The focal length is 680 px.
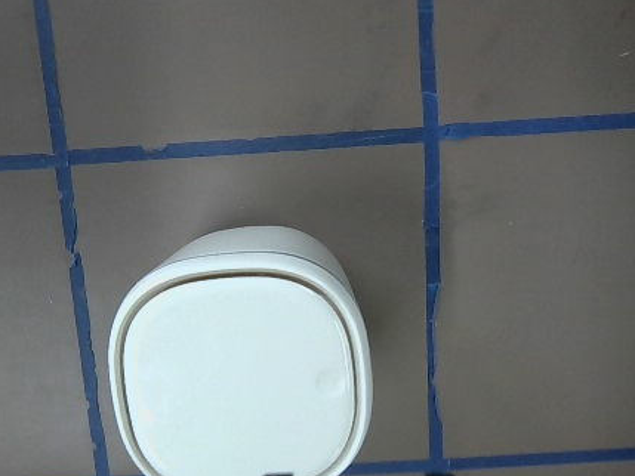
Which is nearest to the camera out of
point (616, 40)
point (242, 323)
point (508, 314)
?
point (242, 323)

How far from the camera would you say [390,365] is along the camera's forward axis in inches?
18.86

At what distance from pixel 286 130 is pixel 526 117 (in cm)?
15.6

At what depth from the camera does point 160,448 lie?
13.43 inches

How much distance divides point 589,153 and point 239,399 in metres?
0.28

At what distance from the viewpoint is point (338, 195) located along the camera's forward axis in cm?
45.6

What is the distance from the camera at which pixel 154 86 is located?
44.2 centimetres

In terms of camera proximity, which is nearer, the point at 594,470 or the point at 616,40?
the point at 616,40

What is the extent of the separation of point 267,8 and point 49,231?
0.20 metres

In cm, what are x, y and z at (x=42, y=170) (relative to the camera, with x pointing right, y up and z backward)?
(-18.1, 4.4, -45.1)

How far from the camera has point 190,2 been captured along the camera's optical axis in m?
0.43

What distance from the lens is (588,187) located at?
1.494 feet

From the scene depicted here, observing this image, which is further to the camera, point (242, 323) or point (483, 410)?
point (483, 410)

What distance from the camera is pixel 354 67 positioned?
440mm

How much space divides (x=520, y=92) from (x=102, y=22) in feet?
0.88

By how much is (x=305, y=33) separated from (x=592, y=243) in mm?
236

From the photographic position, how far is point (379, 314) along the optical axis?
472 mm

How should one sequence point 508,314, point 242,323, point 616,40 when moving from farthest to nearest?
point 508,314
point 616,40
point 242,323

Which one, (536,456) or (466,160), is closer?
(466,160)

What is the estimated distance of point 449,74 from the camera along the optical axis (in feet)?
1.45

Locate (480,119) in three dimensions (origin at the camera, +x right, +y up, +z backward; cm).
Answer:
(10.5, 7.7, -44.7)

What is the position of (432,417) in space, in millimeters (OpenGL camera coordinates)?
(83, -129, -487)

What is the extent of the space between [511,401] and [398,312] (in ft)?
0.35
